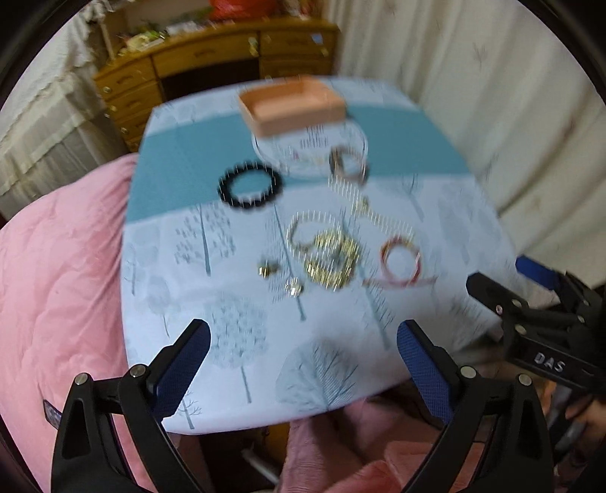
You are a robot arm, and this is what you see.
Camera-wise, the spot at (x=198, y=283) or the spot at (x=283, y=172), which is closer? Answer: spot at (x=198, y=283)
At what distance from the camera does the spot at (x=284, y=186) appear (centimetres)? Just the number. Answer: 32.6
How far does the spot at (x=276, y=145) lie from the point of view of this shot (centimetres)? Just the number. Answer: 36.0
